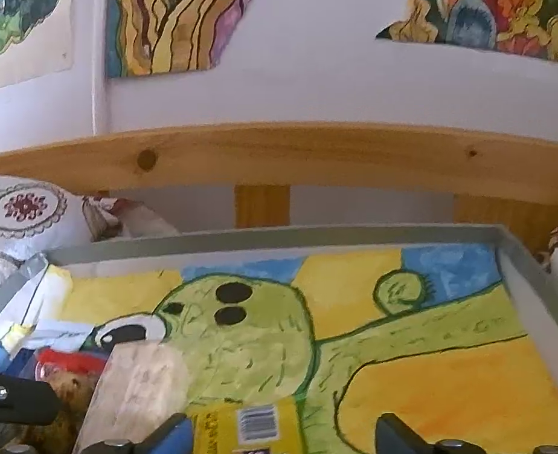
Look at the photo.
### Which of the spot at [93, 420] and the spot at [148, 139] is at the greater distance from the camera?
The spot at [148, 139].

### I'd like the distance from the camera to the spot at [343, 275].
~29.0 centimeters.

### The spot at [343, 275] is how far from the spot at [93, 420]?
~18.0 centimeters.

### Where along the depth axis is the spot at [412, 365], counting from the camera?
~21.6 centimeters.

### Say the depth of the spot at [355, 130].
~36.0 centimeters.

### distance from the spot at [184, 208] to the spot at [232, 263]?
~12.0 centimeters.

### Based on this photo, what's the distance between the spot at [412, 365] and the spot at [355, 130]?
~20.7 centimeters.

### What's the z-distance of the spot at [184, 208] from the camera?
~41.3 centimeters.

